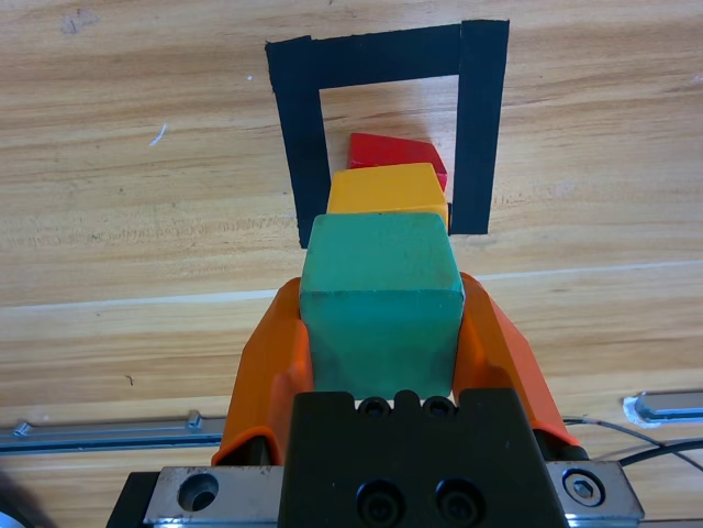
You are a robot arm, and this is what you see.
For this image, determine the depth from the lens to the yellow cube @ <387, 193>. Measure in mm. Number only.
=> 151
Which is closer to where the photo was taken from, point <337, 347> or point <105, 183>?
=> point <337, 347>
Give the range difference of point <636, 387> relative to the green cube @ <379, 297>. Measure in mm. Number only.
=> 195
